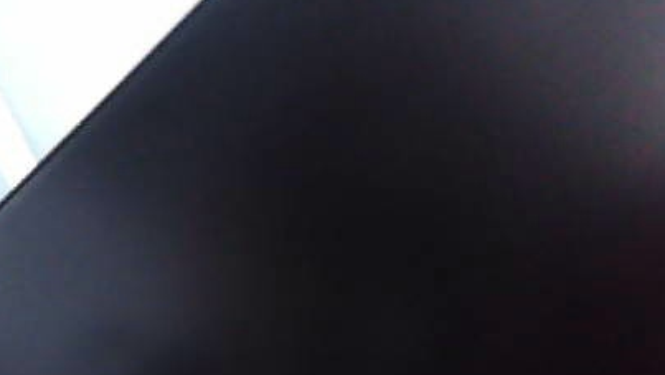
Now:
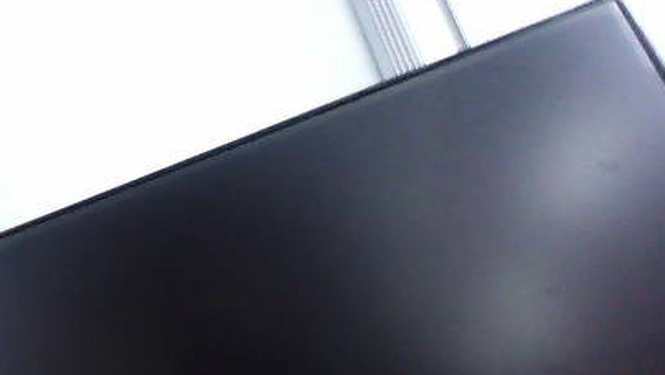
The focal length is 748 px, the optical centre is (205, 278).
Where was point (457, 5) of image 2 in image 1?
out of view
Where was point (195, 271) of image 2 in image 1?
[244, 109]
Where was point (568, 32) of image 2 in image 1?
out of view
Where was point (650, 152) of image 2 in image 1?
out of view
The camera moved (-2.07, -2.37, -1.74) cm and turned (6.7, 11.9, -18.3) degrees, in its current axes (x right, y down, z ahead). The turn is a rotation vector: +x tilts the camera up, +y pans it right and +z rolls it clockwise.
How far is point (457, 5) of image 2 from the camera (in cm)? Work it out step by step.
Same point in image 1: out of view, so can't triangulate
Estimated depth ≈ 34.2 cm
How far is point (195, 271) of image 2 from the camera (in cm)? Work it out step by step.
Same point in image 1: (244, 109)
Lens distortion: small
Corrected for the turn = (244, 109) rotated by (-6.7, -11.9, 18.3) degrees = (128, 193)
Shift in y = 193 − 271 = -78 px
Pixels from centre = 193 − 278 = -85 px
Depth = (focal length × move down − pixels from centre × move ahead) ÷ shift = (748 × (-2.37) − (-85) × (-1.74)) ÷ (-78) = (-1772.76 − 147.9) ÷ (-78) = -1920.66 ÷ (-78) = 24.6 cm
